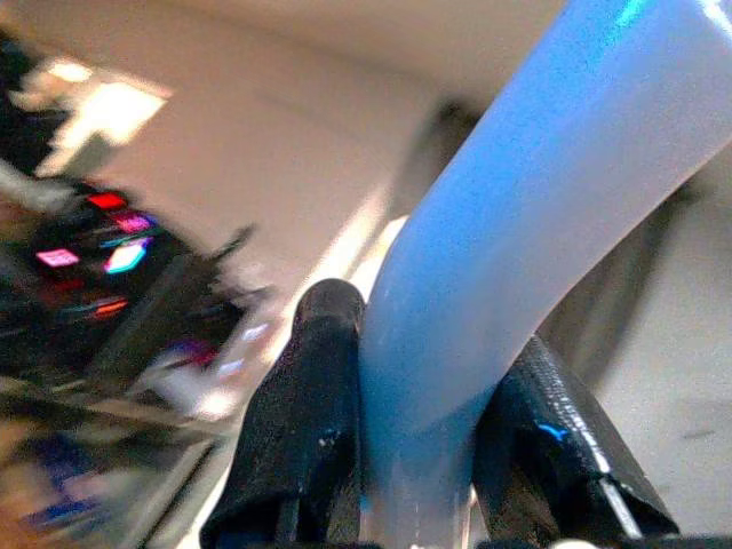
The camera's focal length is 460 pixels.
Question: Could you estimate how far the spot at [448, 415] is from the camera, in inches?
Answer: 2.6

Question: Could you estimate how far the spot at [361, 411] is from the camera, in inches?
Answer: 2.7

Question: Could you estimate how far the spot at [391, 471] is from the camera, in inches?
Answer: 2.8

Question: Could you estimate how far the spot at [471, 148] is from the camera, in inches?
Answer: 2.4

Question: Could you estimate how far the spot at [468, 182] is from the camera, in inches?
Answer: 2.3

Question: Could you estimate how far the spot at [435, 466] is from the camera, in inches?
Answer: 2.8

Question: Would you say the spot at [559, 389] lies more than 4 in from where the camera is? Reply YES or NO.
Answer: NO

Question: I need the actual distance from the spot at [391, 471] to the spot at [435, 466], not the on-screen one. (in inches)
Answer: 0.3

